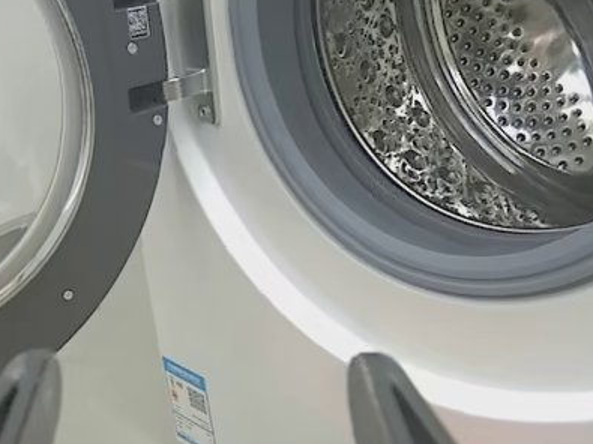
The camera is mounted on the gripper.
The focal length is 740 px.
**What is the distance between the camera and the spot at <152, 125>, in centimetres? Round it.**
58 centimetres from the camera.

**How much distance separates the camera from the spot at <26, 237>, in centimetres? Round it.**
The spot at <26, 237> sits about 51 centimetres away.

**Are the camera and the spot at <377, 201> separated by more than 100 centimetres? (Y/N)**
N

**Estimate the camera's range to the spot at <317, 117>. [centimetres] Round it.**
Close to 61 centimetres.

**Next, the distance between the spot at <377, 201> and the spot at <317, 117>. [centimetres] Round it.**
Approximately 8 centimetres.

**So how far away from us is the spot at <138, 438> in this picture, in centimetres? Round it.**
About 87 centimetres from the camera.

